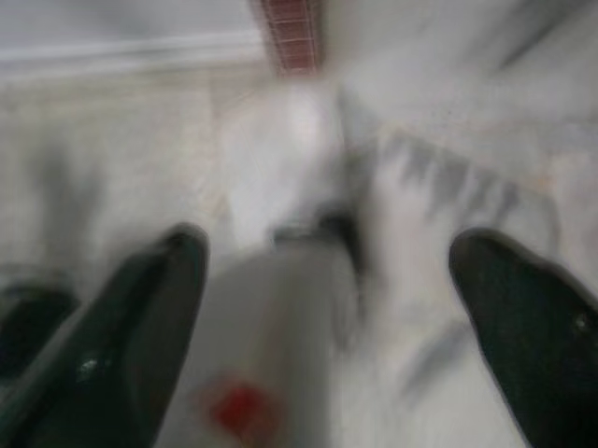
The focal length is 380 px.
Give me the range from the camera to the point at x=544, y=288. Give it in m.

0.069

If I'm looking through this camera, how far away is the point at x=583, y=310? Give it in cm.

6.4

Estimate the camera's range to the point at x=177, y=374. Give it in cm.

8.2

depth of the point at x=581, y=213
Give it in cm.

59.0

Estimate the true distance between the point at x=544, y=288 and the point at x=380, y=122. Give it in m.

0.573

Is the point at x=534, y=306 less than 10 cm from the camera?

yep

